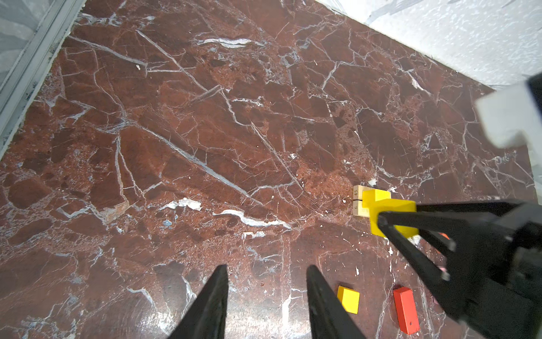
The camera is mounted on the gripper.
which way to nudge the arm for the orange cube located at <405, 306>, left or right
right
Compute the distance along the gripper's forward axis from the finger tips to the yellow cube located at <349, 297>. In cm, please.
12.3
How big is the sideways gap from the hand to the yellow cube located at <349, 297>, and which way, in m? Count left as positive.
-0.129
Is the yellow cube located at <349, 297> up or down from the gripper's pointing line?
down
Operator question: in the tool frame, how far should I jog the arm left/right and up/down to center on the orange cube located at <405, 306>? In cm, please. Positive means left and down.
-23.8, 26.0
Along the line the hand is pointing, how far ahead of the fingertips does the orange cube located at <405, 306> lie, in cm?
13.1
